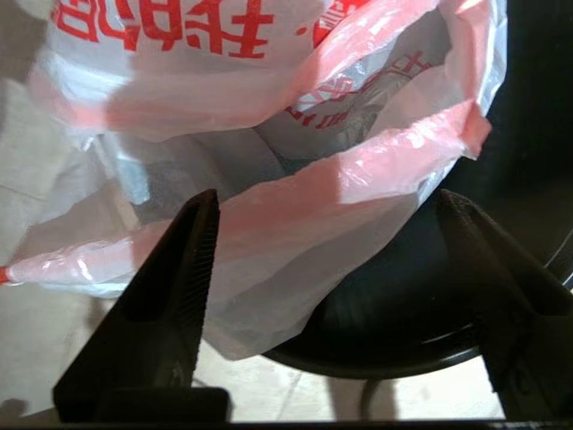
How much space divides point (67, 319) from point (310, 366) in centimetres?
43.1

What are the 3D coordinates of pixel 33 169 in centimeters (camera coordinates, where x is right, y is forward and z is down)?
(-29.5, 45.1, -5.3)

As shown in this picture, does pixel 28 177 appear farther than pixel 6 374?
No

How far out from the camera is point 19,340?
51.5 centimetres

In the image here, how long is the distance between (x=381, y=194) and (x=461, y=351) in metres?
0.134

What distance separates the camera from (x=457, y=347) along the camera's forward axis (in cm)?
20.1

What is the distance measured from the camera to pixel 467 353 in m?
0.198

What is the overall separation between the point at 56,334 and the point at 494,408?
2.101ft

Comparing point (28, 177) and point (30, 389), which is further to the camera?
point (30, 389)

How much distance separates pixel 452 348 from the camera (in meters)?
0.201

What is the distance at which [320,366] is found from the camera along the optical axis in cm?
20.3

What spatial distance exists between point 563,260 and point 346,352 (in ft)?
0.419

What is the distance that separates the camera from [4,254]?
0.483 meters

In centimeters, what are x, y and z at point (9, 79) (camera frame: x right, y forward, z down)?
(-30.0, 42.0, -14.7)

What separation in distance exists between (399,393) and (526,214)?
1.344ft

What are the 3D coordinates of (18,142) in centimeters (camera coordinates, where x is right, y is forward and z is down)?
(-30.5, 44.1, -8.3)

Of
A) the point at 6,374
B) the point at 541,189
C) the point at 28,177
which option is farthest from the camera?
the point at 6,374

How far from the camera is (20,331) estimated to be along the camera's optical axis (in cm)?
51.2

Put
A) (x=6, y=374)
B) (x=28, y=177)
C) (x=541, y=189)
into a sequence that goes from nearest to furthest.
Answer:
(x=541, y=189)
(x=28, y=177)
(x=6, y=374)

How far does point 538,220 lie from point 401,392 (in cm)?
41.4

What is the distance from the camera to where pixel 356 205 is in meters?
0.114

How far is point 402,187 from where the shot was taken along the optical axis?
0.109 metres
